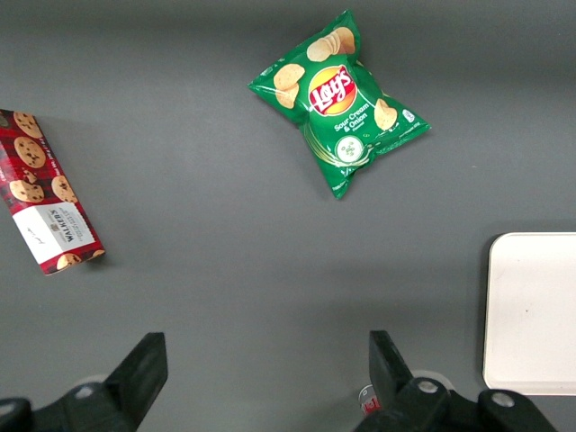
Tell me how far into the scene pixel (x=91, y=241) sits, measured from the camera.
a) 0.36 metres
b) 0.53 metres
c) 0.24 metres
b)
Distance from pixel (x=325, y=23) to pixel (x=41, y=244)?
a) 0.25 metres
b) 0.51 metres
b)
How far would I have to move to get from pixel (x=220, y=119) to pixel (x=517, y=362) in a straight line?
a) 1.17 metres
b) 0.32 metres
c) 0.61 metres
d) 0.17 metres
c)
Find the distance between pixel (x=325, y=23) and the camera.
a) 0.79 metres
b) 0.51 metres
b)
distance from camera to pixel (x=150, y=174)?
a) 1.17 metres
b) 0.54 metres
c) 2.51 metres
b)
